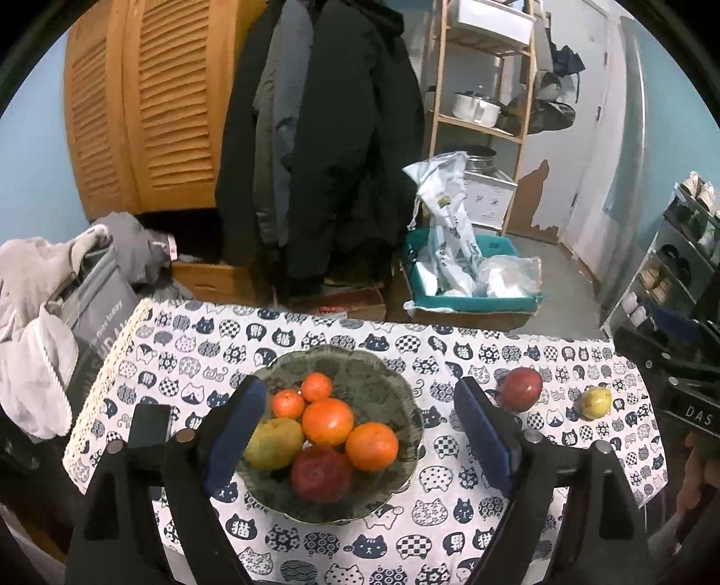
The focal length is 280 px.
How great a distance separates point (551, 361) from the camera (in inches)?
17.07

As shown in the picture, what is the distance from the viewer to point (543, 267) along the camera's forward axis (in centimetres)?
140.0

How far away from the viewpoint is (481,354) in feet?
1.442

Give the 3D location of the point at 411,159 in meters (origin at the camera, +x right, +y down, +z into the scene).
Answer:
(0.124, -0.334, 0.570)

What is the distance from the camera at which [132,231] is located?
58.0 cm

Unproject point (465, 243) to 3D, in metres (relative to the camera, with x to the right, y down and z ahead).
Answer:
(0.248, -0.139, 0.596)

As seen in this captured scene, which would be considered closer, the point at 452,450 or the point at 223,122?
the point at 452,450

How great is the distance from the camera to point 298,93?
41.9 centimetres

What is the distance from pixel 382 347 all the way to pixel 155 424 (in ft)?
1.255

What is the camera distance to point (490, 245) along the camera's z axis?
781 mm

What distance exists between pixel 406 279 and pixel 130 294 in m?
0.657

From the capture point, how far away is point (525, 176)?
136.0 cm

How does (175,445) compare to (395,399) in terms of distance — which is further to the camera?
(395,399)

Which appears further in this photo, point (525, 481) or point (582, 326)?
point (582, 326)

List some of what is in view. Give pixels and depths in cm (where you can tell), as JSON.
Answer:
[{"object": "bowl", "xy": [382, 398], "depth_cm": 36.9}, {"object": "tabletop", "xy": [315, 338]}, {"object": "small yellow fruit", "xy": [595, 402]}, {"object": "teal bin", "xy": [473, 279], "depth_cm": 64.6}, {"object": "wooden shelf rack", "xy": [486, 90], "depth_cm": 72.9}]

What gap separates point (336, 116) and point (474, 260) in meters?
0.457

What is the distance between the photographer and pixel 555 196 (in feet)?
4.624

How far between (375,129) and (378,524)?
68.4 cm
